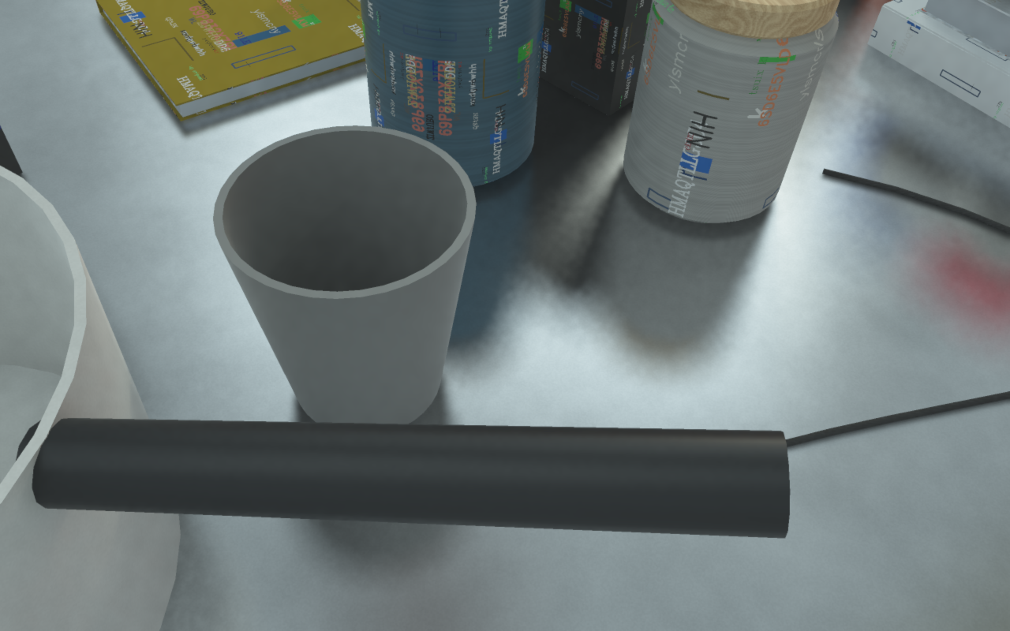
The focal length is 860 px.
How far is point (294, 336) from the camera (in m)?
0.285
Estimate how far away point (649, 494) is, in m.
0.172
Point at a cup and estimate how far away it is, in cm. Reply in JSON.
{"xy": [350, 240], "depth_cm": 34.8}
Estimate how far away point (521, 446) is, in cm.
18.0
